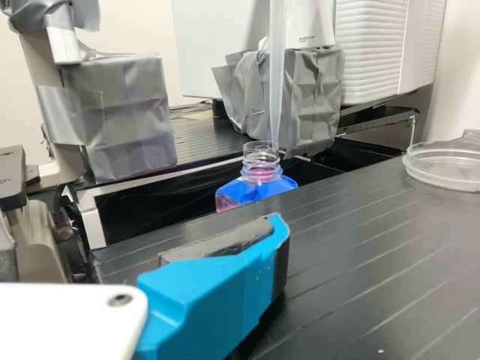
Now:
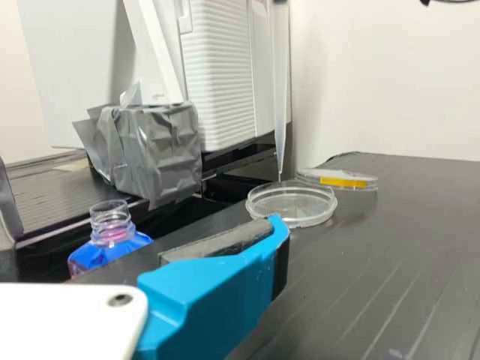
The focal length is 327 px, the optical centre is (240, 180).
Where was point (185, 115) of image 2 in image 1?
[332, 61]
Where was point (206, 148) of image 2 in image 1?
[346, 101]
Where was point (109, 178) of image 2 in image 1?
[241, 126]
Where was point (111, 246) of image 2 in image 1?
[259, 184]
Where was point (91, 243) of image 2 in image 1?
[239, 180]
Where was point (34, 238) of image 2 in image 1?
[183, 170]
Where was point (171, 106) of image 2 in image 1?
[321, 48]
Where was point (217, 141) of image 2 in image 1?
[359, 94]
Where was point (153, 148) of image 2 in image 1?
[297, 94]
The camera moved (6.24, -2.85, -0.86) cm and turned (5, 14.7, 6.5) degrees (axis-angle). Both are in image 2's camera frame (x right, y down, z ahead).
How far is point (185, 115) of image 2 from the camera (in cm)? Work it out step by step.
In image 1: (332, 61)
Lens distortion: small
With the camera's turn undone = (332, 61) rotated by (-5, -14.7, -6.5) degrees = (233, 91)
Shift in x = 233 - 185 = 48 px
Pixels from centre = 233 - 240 = -7 px
Depth = (focal length * move right - pixels from centre * move ahead) / shift = (327 * 6.24 - (-7) * (-0.86)) / 48 = (2040.48 - 6.02) / 48 = 2034.46 / 48 = 42.4 cm
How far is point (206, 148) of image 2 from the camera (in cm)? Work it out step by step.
In image 1: (346, 101)
Lens distortion: small
With the camera's turn undone = (346, 101) rotated by (-5, -14.7, -6.5) degrees = (250, 127)
Shift in x = 250 - 206 = 44 px
Pixels from centre = 250 - 240 = 10 px
Depth = (focal length * move right - pixels from centre * move ahead) / shift = (327 * 6.24 - 10 * (-0.86)) / 44 = (2040.48 - (-8.6)) / 44 = 2049.08 / 44 = 46.6 cm
